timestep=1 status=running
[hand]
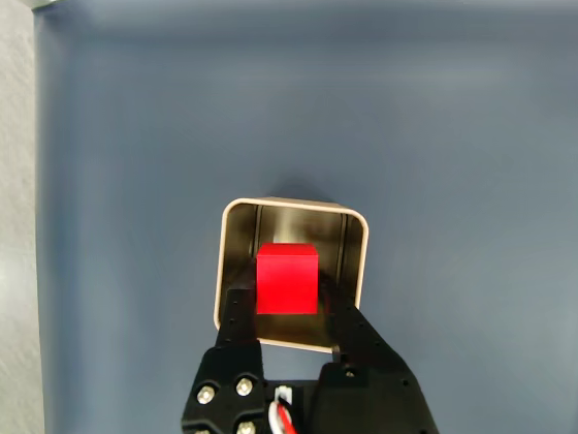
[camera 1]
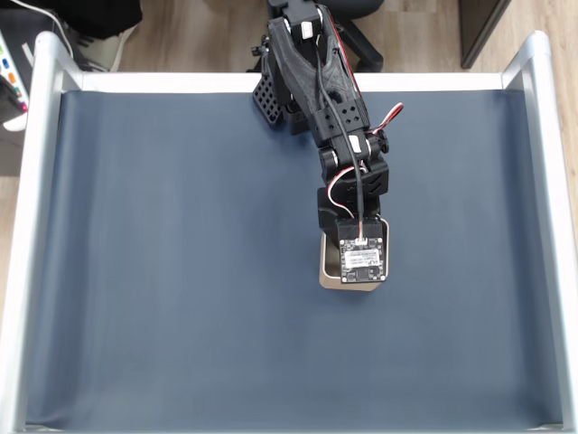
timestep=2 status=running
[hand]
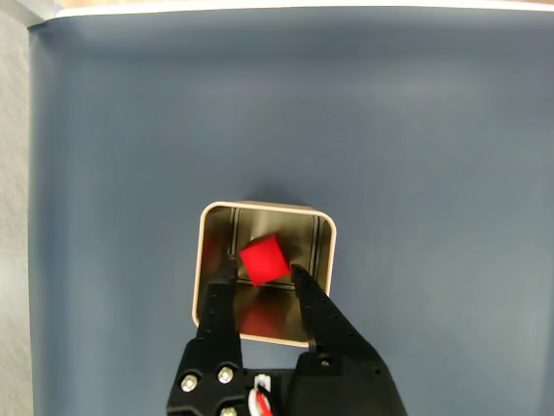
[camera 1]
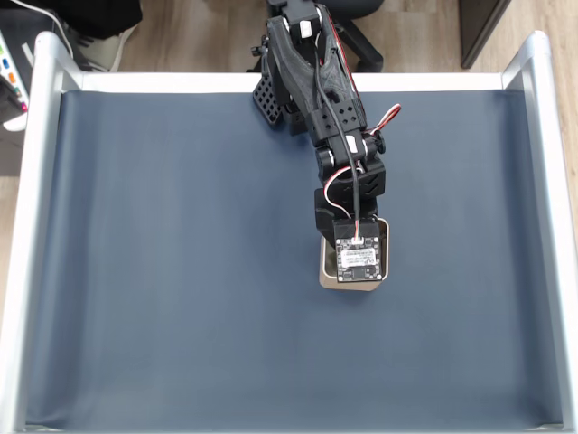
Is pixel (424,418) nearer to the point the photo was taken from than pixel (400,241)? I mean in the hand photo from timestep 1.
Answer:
yes
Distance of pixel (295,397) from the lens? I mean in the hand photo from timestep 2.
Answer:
71 millimetres
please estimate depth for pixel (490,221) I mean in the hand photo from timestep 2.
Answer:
183 millimetres
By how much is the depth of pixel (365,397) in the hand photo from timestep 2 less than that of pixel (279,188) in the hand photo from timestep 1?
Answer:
118 millimetres
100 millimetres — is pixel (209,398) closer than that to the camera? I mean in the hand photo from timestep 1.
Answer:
yes
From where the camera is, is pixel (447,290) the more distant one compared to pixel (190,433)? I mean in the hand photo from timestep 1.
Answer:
yes
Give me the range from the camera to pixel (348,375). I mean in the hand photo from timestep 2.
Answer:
78 millimetres
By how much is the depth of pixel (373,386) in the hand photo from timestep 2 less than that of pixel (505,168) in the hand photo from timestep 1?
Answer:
100 millimetres
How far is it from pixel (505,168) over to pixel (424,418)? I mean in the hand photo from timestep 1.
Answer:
180 millimetres
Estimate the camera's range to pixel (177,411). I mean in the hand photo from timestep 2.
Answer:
68 millimetres
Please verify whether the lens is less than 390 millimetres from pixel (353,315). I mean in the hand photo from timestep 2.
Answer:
yes
